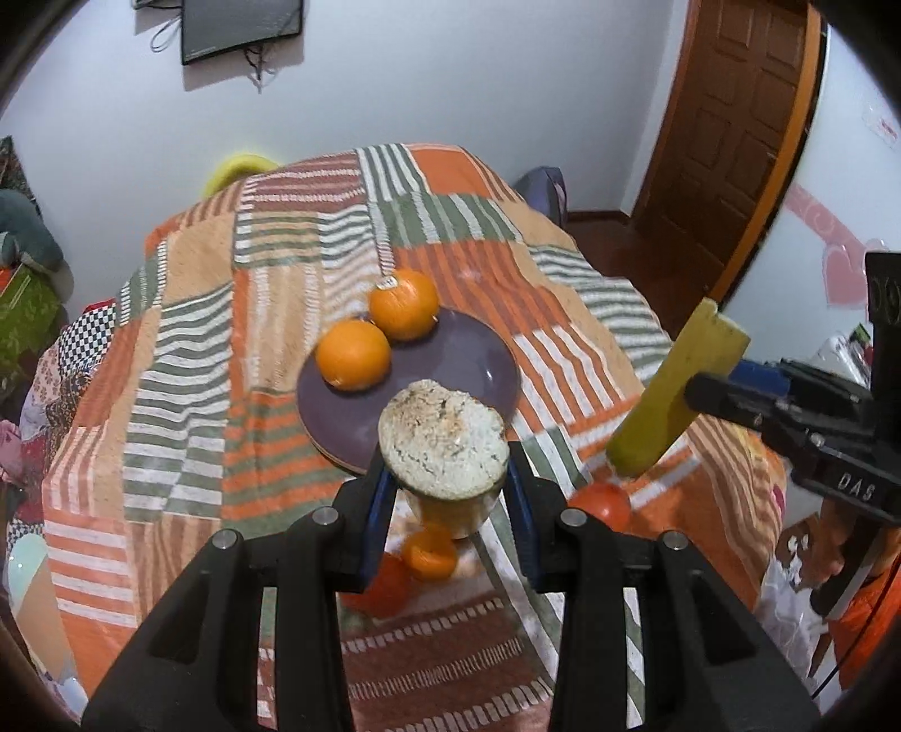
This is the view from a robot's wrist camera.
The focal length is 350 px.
(1) Depth check: which is nearer the camera, the red tomato seen at (605,501) or the small orange seen at (405,303)?
Solution: the red tomato
(2) Edge to edge, how wide is the small orange seen at (405,303)? Round it.
Solution: about 7cm
(3) distance camera the purple plate
Round it.
Solution: about 33cm
